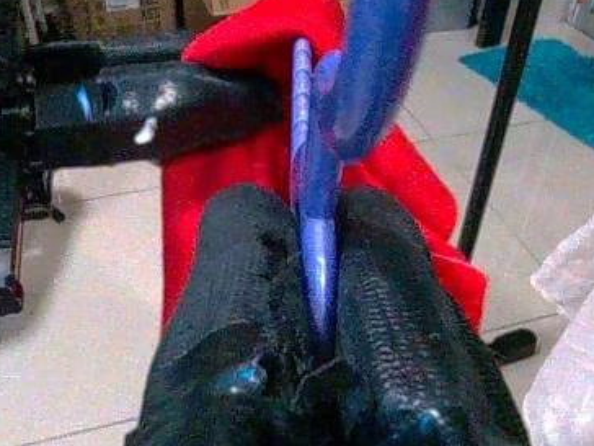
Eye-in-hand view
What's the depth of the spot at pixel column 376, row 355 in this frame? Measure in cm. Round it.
Approximately 6 cm.
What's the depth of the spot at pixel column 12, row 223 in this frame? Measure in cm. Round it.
Approximately 15 cm.
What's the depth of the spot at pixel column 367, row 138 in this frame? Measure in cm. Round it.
Approximately 6 cm.
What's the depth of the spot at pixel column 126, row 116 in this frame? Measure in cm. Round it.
Approximately 15 cm.
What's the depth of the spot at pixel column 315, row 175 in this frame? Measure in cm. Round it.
Approximately 8 cm.
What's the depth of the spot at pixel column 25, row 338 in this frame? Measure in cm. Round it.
Approximately 101 cm.
